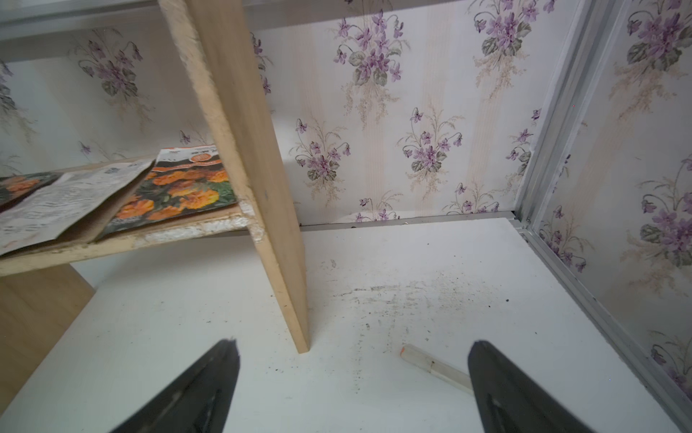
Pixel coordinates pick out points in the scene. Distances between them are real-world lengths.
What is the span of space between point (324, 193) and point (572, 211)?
470 millimetres

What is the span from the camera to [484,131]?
47.1cm

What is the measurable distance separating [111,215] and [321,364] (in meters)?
0.266

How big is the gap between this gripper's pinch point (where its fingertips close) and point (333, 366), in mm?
248

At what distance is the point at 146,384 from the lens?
1.020 ft

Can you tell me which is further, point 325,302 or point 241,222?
point 325,302

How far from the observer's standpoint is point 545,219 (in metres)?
0.501

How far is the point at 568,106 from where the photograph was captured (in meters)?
0.424

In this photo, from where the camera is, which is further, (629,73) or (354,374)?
(629,73)

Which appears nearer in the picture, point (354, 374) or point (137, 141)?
point (354, 374)

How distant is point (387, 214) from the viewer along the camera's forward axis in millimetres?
563

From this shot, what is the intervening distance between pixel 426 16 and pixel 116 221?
462 mm

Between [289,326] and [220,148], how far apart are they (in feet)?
0.673

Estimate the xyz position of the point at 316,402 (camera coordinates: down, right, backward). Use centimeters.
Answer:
(20.0, -3.7, -27.7)

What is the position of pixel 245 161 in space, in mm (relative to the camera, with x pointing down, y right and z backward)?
(-38, -77, -184)

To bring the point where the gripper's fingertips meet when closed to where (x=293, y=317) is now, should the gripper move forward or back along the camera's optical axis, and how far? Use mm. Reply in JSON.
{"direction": "forward", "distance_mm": 187}

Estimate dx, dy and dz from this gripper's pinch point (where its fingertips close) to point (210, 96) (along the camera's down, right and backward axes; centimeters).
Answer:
(-12.2, -8.9, -6.0)

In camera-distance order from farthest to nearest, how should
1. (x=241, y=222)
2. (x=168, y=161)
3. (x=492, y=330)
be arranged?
1. (x=492, y=330)
2. (x=168, y=161)
3. (x=241, y=222)

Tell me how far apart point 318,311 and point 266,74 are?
1.247 ft

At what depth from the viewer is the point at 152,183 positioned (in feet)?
0.794

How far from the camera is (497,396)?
81 millimetres

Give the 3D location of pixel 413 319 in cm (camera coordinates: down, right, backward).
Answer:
(13.8, 9.3, -34.7)

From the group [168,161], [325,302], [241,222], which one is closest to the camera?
[241,222]

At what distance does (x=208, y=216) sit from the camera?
201 mm

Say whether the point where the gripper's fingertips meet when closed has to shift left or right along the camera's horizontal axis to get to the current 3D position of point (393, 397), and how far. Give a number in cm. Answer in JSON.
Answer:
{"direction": "right", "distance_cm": 5.0}

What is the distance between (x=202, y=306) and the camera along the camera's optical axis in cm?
39.7

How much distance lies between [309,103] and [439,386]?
44.5 cm
